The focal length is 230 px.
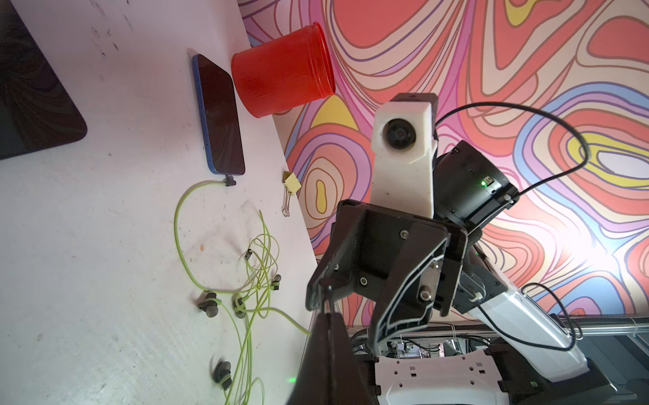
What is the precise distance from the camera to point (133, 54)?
0.217m

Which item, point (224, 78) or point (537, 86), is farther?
point (537, 86)

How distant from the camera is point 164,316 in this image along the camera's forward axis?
207 mm

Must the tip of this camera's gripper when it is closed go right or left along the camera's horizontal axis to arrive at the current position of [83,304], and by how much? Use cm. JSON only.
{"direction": "left", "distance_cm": 16.6}

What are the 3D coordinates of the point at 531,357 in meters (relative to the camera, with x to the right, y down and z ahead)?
(0.270, 0.196, 0.297)

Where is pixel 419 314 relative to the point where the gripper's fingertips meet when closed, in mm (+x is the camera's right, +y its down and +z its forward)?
(64, 23, 60)

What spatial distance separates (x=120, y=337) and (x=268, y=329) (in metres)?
0.222

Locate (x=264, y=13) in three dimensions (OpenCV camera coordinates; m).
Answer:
(-0.132, -0.375, 0.487)

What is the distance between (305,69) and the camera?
0.355 meters

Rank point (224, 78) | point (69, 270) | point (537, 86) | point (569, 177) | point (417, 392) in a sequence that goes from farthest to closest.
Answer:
point (569, 177)
point (537, 86)
point (417, 392)
point (224, 78)
point (69, 270)

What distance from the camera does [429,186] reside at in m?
0.167

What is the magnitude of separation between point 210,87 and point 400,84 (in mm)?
383

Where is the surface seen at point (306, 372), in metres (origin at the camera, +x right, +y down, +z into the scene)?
(-0.005, 0.046, 0.064)

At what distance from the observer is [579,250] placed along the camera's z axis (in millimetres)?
570

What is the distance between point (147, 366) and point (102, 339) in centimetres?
4.5

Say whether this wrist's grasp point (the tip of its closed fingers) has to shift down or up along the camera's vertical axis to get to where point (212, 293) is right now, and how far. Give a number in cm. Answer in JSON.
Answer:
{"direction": "down", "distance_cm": 5.0}

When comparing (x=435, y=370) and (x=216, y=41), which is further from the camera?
(x=435, y=370)

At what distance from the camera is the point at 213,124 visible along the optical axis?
30.0 cm

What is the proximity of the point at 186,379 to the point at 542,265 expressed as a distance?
2.652 ft

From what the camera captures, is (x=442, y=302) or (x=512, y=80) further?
(x=512, y=80)

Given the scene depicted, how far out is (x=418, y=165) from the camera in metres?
0.162

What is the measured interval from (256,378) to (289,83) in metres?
0.418

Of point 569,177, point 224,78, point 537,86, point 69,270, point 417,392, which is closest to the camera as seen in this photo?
point 69,270

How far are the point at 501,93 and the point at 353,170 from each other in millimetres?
345

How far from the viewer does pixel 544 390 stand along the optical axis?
305mm

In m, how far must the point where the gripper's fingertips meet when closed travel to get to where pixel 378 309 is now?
0.044

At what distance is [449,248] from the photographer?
17.2 centimetres
